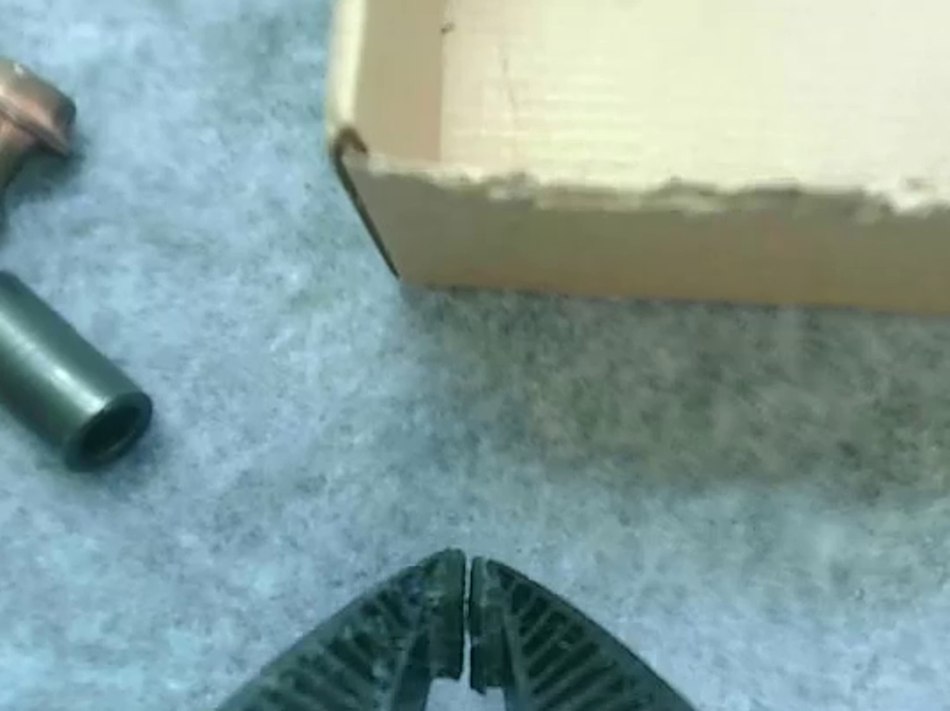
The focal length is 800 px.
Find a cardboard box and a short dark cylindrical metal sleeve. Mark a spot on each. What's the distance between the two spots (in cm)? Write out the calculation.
Cardboard box: at (770, 151), depth ≈ 14.7 cm
Short dark cylindrical metal sleeve: at (2, 335), depth ≈ 13.1 cm
Gap across the image ≈ 13.5 cm
Depth gap = 14.7 - 13.1 = 1.6 cm
Straight-line distance = √(gap across the image² + depth gap²) = √(13.5² + 1.6²) = 13.6 cm
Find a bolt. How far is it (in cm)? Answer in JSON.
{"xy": [23, 115], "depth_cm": 13.9}
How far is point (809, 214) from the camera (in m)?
0.100
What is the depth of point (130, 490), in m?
0.141
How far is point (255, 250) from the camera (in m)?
0.147
